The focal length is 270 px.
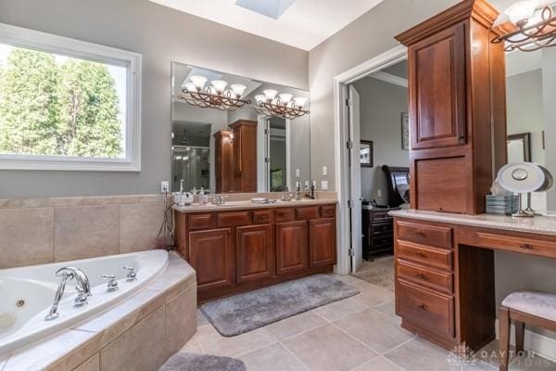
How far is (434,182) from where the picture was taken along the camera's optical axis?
2.05 metres

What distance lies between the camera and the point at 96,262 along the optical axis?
7.38 ft

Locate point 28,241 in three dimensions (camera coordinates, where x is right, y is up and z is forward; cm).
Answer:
(-208, -47, 221)

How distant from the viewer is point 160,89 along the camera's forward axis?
111 inches

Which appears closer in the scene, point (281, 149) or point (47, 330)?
point (47, 330)

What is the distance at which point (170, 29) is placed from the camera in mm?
2881

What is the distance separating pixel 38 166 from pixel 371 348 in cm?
301

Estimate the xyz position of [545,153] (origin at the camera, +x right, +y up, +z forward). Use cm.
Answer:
(180, 22, 179)

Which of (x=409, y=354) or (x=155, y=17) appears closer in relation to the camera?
(x=409, y=354)

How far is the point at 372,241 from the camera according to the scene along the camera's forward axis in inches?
153

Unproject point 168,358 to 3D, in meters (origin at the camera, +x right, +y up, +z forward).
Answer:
(-0.70, -1.11, 1.71)

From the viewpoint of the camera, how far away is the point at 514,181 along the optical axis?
171 cm

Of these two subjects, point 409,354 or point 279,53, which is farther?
point 279,53

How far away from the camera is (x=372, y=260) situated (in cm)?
388

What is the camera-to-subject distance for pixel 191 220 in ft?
7.99

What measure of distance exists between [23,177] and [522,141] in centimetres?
391

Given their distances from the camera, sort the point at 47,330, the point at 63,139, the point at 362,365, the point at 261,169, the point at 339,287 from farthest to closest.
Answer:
the point at 261,169, the point at 339,287, the point at 63,139, the point at 362,365, the point at 47,330

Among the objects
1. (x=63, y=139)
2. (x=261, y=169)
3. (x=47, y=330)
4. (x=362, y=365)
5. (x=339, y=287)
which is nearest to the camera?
(x=47, y=330)

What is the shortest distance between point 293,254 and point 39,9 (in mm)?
3291

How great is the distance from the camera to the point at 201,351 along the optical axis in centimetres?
181

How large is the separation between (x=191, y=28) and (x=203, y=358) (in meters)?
3.20

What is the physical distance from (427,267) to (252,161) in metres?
2.26

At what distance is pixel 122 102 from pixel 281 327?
2.61m
